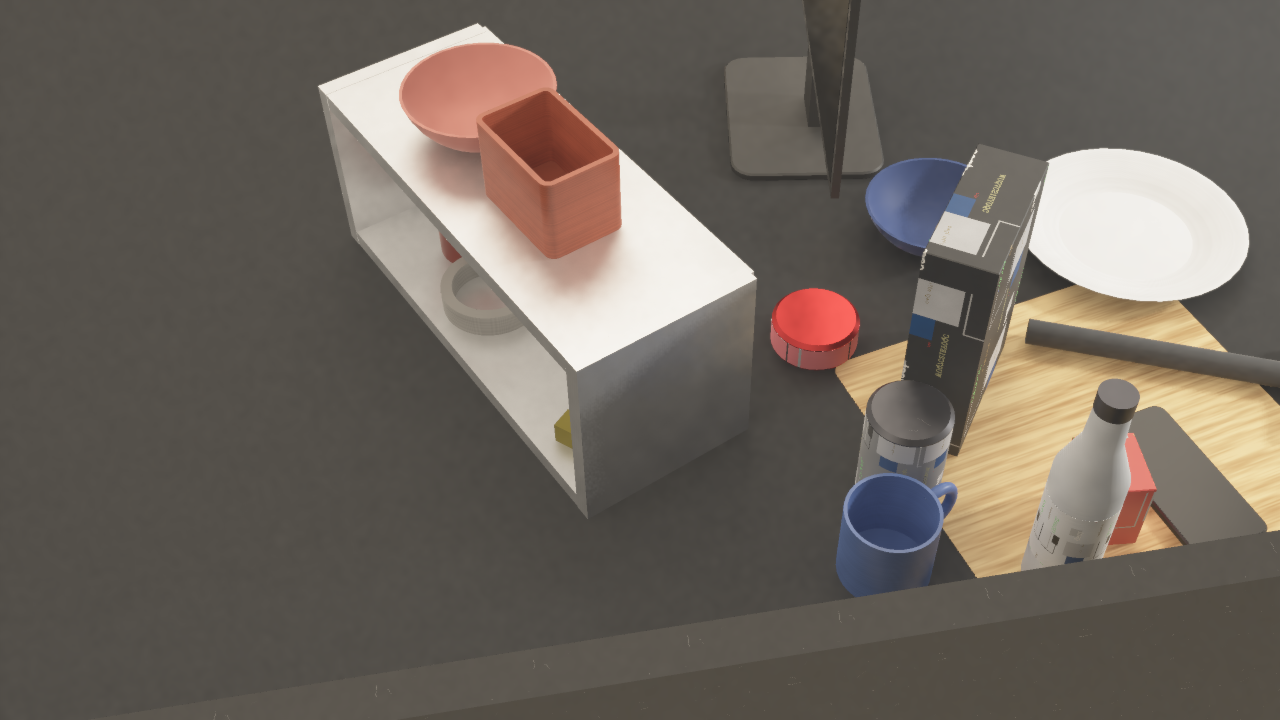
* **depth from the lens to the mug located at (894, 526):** 1.23 m
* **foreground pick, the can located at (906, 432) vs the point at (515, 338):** the can located at (906, 432)
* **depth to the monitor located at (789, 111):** 1.63 m
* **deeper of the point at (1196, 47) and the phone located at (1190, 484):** the point at (1196, 47)
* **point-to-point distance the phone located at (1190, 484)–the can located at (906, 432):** 0.29 m
